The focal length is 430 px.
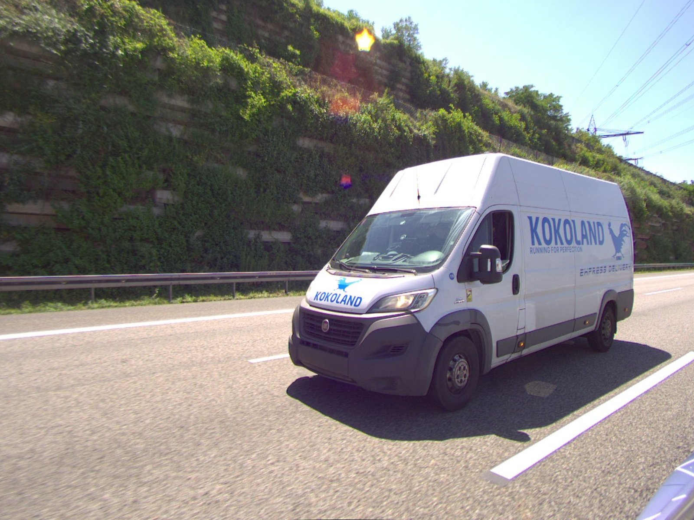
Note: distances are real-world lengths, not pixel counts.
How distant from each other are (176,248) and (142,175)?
8.99 ft

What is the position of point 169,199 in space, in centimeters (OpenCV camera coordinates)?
(-642, -211, 1557)

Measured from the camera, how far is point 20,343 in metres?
6.62

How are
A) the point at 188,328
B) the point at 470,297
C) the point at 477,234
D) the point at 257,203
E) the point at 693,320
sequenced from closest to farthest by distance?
the point at 470,297 < the point at 477,234 < the point at 188,328 < the point at 693,320 < the point at 257,203

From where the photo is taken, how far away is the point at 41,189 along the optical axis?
1307 centimetres

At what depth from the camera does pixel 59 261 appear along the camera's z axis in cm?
1269

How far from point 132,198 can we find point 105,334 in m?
8.90

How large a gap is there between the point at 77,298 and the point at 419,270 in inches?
450

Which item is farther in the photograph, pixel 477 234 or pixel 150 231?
pixel 150 231

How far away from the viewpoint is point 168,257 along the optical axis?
49.0ft

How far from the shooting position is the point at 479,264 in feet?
14.5

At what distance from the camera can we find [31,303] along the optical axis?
1118 centimetres

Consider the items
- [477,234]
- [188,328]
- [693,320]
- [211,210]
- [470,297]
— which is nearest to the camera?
[470,297]

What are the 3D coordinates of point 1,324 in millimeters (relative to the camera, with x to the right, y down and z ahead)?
(-6629, 1186, 8239)

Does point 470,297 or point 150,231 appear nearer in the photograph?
point 470,297

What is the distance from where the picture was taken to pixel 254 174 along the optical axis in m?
17.8

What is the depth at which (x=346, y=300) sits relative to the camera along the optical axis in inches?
199

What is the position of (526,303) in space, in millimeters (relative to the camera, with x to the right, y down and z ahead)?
(2057, 486, 4940)

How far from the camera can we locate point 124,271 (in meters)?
13.6

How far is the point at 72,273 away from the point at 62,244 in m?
1.00

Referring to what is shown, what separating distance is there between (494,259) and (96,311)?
936cm

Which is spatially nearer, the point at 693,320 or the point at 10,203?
the point at 693,320

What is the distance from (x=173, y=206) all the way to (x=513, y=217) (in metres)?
13.0
